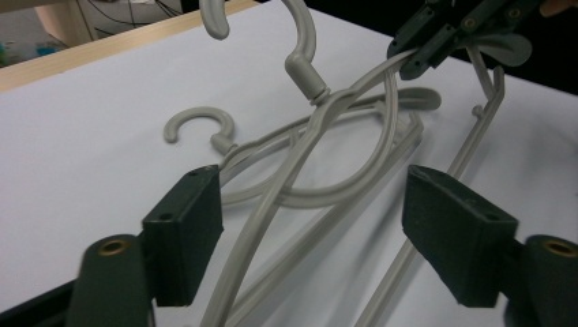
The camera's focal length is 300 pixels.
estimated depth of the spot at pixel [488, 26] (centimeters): 19
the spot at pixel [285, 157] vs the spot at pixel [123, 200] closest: spot at pixel [123, 200]
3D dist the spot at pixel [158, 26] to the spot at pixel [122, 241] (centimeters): 52
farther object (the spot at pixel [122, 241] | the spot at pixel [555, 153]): spot at pixel [555, 153]
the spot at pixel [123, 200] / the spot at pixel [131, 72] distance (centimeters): 19
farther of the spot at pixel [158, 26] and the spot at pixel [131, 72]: spot at pixel [158, 26]
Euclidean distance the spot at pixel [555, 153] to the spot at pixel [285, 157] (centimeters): 29
